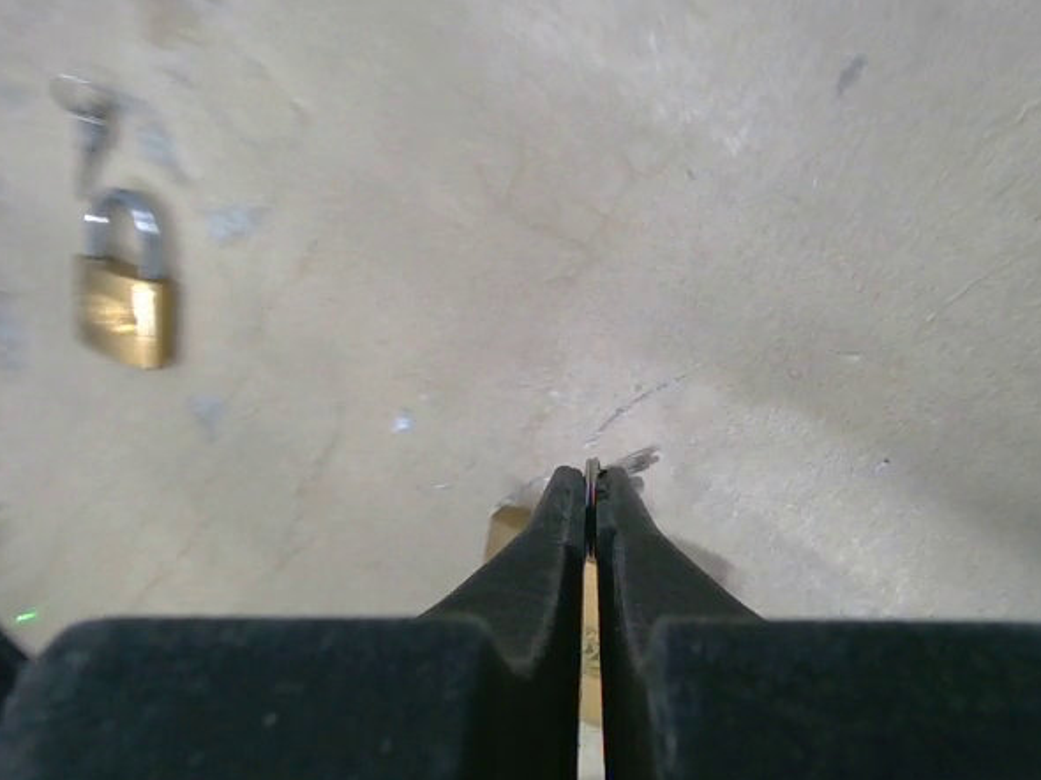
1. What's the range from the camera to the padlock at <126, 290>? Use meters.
Looks like 0.255 meters.
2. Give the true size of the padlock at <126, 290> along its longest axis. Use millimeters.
It comes to about 59 millimeters.
